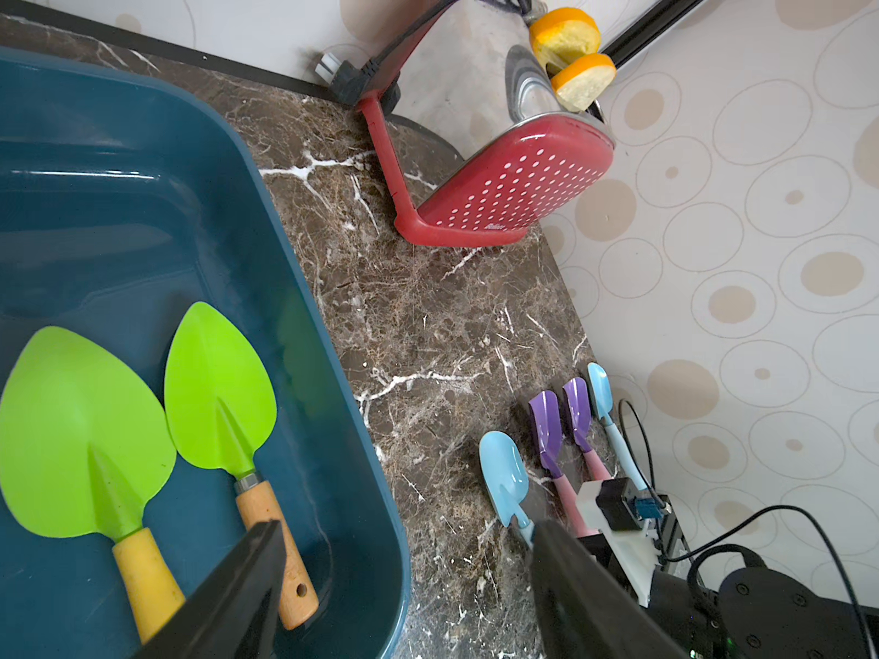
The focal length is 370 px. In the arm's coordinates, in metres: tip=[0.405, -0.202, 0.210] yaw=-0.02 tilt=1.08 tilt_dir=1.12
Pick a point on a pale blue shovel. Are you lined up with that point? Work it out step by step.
Pale blue shovel: at (507, 481)
Where the gripper would land if lowered vertically: (215, 528)
Gap right in the picture ≈ 0.296 m
Gap up in the picture ≈ 0.042 m
Picture right, in the arm's axes = (cos(yaw), sin(yaw)) = (cos(-0.02), sin(-0.02)) = (1.000, -0.020)
Picture up, in the arm's axes = (-sin(yaw), cos(yaw)) = (0.020, 1.000)
Move = gap right × picture right + gap up × picture up = 0.296 × (1.000, -0.020) + 0.042 × (0.020, 1.000) = (0.297, 0.036) m
Goal = tip + move = (0.405, -0.202) + (0.297, 0.036) = (0.702, -0.166) m
Distance to move = √(0.297² + 0.036²) = 0.299 m
Lined up (within 0.02 m)? 0.299 ≥ 0.02, so no
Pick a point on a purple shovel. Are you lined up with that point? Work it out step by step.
Purple shovel: at (544, 403)
Where the gripper would land if lowered vertically: (215, 528)
Gap right in the picture ≈ 0.374 m
Gap up in the picture ≈ 0.136 m
Picture right, in the arm's axes = (cos(yaw), sin(yaw)) = (cos(-0.02), sin(-0.02)) = (1.000, -0.020)
Picture up, in the arm's axes = (-sin(yaw), cos(yaw)) = (0.020, 1.000)
Move = gap right × picture right + gap up × picture up = 0.374 × (1.000, -0.020) + 0.136 × (0.020, 1.000) = (0.377, 0.129) m
Goal = tip + move = (0.405, -0.202) + (0.377, 0.129) = (0.782, -0.073) m
Distance to move = √(0.377² + 0.129²) = 0.398 m
Lined up (within 0.02 m)? 0.398 ≥ 0.02, so no
